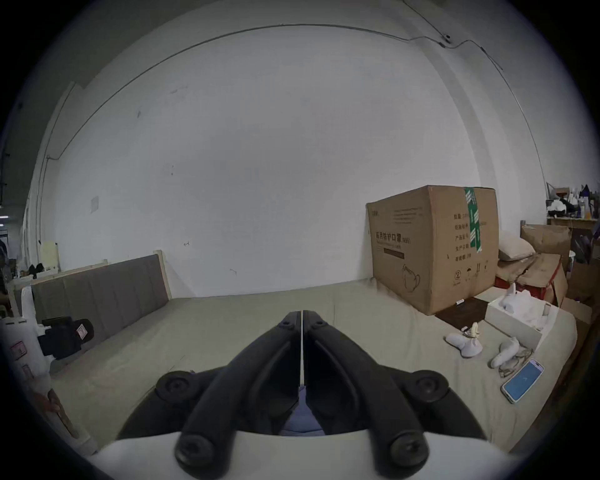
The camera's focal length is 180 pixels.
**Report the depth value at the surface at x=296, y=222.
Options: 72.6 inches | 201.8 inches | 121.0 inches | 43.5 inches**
43.5 inches

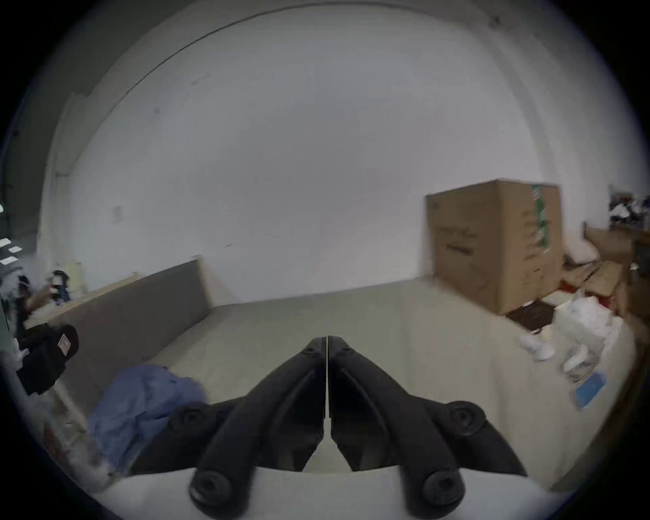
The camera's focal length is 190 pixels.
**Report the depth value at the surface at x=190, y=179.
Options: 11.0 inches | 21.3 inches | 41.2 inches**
41.2 inches

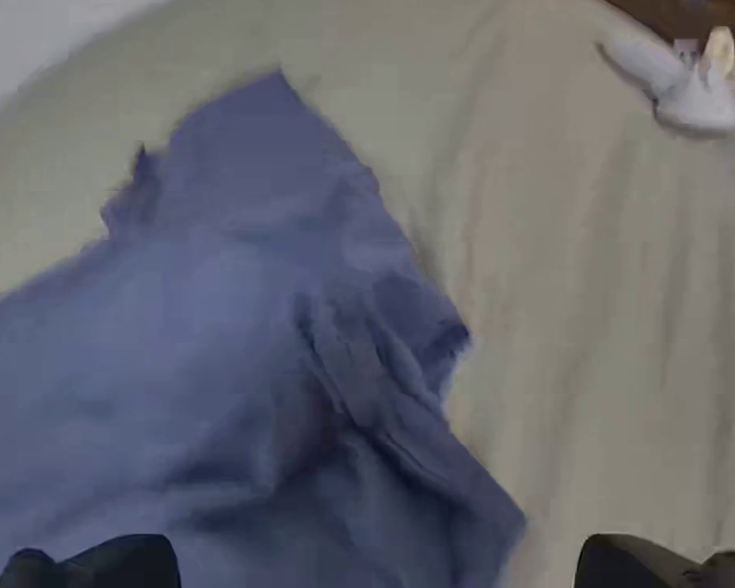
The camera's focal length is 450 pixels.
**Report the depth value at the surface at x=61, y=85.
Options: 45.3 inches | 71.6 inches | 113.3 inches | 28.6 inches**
28.6 inches

